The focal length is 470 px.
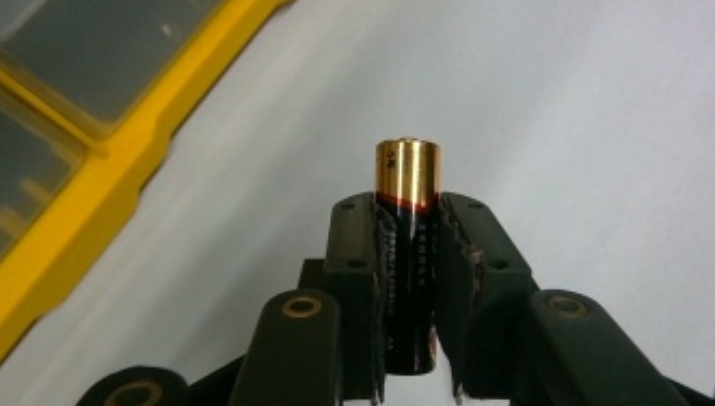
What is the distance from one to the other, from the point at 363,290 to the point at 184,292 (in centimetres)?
13.7

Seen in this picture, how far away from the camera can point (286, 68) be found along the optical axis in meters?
0.218

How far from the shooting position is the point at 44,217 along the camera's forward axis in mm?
172

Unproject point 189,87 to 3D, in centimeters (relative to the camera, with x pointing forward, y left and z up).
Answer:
(19.2, 6.8, 4.7)

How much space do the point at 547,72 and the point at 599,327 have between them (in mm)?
176

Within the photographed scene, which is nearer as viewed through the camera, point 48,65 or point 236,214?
point 48,65

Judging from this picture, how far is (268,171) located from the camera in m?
0.203

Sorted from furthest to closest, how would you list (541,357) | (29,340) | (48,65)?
(29,340)
(48,65)
(541,357)

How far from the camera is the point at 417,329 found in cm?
8.9

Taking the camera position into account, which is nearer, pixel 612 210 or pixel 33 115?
pixel 33 115

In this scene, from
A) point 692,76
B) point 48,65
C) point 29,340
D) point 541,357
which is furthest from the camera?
point 692,76

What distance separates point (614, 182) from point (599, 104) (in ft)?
0.120

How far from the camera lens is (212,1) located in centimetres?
19.3

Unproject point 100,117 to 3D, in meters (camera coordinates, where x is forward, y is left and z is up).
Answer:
(0.172, 0.093, 0.031)

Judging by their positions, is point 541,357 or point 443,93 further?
point 443,93

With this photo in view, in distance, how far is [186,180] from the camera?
0.666 ft

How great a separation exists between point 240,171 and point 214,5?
0.225ft

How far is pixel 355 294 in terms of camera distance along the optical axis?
0.074 metres

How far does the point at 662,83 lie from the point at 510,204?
3.64 inches

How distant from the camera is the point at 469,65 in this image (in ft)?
0.708

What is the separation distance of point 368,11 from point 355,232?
171mm

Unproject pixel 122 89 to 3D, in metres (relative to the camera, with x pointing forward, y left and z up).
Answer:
(0.174, 0.086, 0.042)

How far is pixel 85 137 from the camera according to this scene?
0.169 metres
